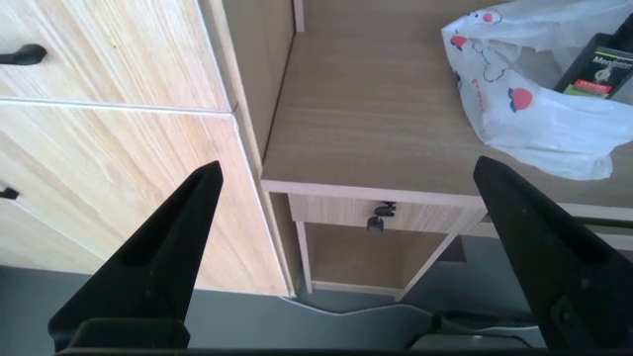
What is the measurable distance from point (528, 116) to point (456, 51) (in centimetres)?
14.7

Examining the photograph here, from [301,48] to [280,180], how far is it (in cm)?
26.7

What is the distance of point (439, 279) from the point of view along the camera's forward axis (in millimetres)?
1036

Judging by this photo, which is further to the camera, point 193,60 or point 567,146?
point 567,146

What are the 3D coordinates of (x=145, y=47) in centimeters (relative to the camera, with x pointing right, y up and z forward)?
(-14.3, 11.5, 26.9)

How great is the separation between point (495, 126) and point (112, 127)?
45.7 centimetres

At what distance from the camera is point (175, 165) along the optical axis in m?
0.412

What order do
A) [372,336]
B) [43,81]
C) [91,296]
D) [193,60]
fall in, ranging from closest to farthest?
1. [91,296]
2. [193,60]
3. [43,81]
4. [372,336]

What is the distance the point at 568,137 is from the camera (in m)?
0.375

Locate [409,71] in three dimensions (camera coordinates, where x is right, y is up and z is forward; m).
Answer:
(0.148, 0.184, 0.524)

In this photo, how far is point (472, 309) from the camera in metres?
0.993

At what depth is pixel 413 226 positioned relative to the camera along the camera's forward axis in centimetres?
51.6

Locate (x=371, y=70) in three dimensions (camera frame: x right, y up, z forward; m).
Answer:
(0.086, 0.186, 0.524)

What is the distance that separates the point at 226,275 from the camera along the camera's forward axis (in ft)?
2.678

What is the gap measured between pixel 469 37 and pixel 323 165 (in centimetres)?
32.1

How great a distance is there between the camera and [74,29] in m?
0.260

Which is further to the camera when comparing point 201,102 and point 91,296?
point 201,102

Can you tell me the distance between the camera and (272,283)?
83.5 cm

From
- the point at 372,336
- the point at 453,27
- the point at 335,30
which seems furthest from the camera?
the point at 372,336

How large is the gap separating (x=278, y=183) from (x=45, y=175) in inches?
13.98

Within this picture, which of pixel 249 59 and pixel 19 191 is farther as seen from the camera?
pixel 19 191

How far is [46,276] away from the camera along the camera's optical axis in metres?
1.099
